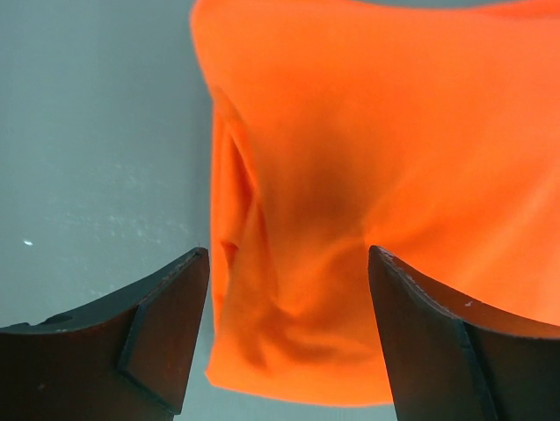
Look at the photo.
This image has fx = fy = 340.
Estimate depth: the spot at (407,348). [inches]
3.9 in
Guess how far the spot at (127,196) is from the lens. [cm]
19.2 cm
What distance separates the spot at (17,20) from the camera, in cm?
18.0 cm
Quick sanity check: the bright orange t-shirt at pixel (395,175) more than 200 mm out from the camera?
no
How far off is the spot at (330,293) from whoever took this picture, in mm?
157 mm
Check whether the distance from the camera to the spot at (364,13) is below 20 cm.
yes
